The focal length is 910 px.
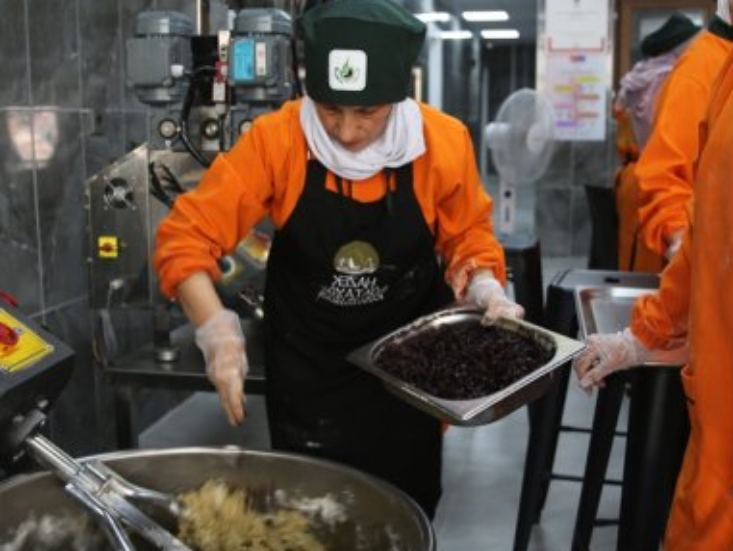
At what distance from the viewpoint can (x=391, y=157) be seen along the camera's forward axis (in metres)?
2.00

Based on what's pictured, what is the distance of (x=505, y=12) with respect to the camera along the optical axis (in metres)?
14.7

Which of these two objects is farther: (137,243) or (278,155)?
(137,243)

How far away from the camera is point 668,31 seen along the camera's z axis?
4437mm

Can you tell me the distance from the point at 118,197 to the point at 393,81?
59.1 inches

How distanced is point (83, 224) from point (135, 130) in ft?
2.06

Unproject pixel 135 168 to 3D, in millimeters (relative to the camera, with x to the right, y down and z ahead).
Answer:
(-766, -355, 3036)

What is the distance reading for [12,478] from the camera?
1338 millimetres

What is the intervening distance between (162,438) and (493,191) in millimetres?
14048

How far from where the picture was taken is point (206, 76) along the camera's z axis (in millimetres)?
3411

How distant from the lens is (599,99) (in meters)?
8.23

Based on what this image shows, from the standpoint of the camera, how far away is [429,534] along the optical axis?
124cm

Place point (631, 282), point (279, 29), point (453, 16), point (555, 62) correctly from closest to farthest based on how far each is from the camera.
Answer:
1. point (631, 282)
2. point (279, 29)
3. point (555, 62)
4. point (453, 16)

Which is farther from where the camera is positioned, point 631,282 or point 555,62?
point 555,62

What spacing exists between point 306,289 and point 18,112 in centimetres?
156

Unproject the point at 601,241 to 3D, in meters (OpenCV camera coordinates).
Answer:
(1.51, -0.22, 5.86)

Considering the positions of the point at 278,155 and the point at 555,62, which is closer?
the point at 278,155

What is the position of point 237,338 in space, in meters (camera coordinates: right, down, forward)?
(-0.25, 0.12, 1.78)

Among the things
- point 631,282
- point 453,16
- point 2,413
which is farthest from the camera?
point 453,16

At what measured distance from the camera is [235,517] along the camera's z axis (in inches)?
59.4

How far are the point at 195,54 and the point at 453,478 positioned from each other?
1.94 meters

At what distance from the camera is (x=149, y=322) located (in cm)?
417

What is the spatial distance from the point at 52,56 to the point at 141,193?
0.70 meters
